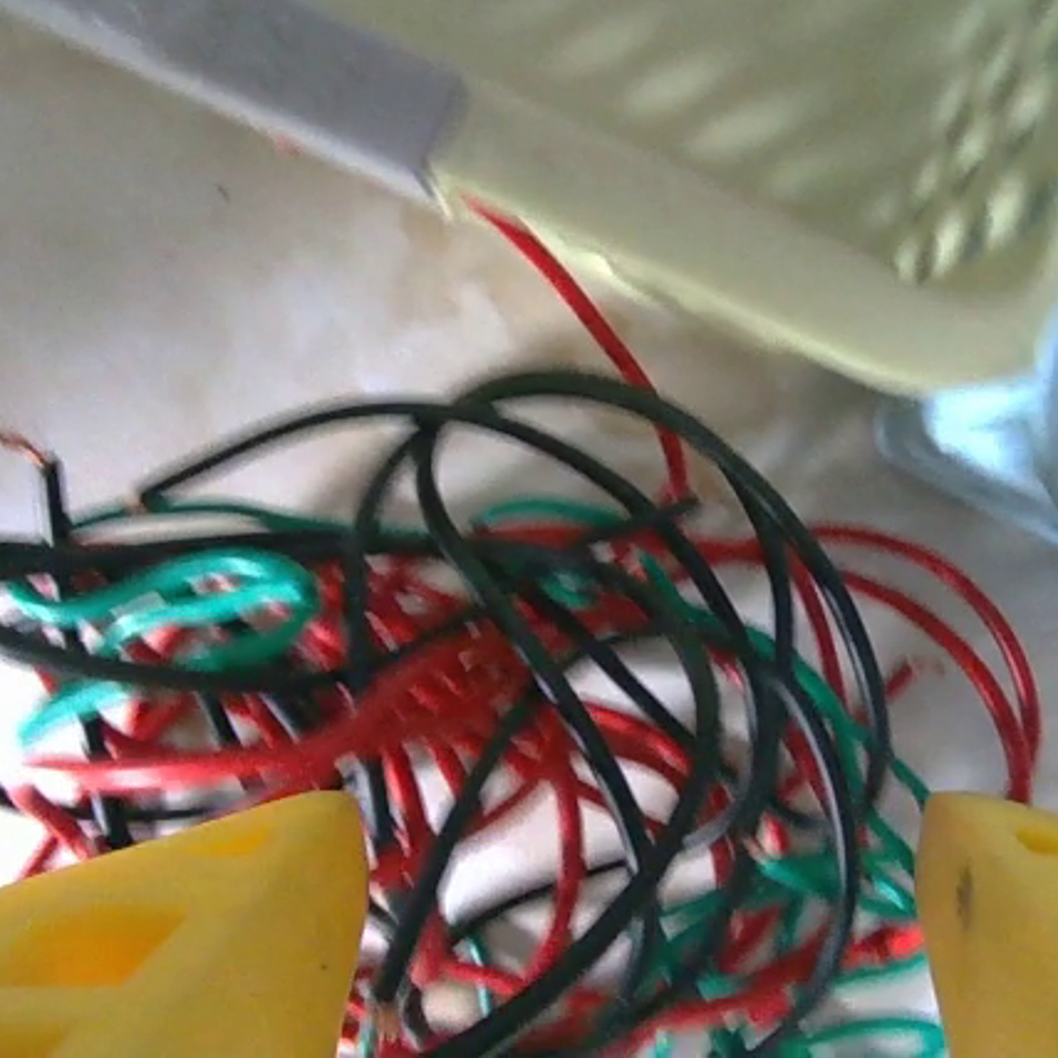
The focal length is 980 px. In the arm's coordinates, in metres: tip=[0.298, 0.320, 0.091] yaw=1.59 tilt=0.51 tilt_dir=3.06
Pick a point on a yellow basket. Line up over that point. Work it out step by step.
Yellow basket: pixel (838, 105)
Spot straight below the gripper: (626, 757)
Error right in the image ≈ 0.042 m
Error up in the image ≈ 0.107 m
Image right, in the arm's axes = (cos(yaw), sin(yaw)) = (cos(1.59), sin(1.59)) = (-0.019, 1.000)
Image up, in the arm's axes = (-sin(yaw), cos(yaw)) = (-1.000, -0.019)
Move = error right * image right + error up * image up = 0.042 * (-0.019, 1.000) + 0.107 * (-1.000, -0.019) = (-0.108, 0.040) m
Goal = tip + move = (0.298, 0.320) + (-0.108, 0.040) = (0.190, 0.360) m
Distance to move = sqrt((-0.108)^2 + 0.040^2) = 0.115 m
Lined up already (within 0.02 m)? 0.115 >= 0.02, so no
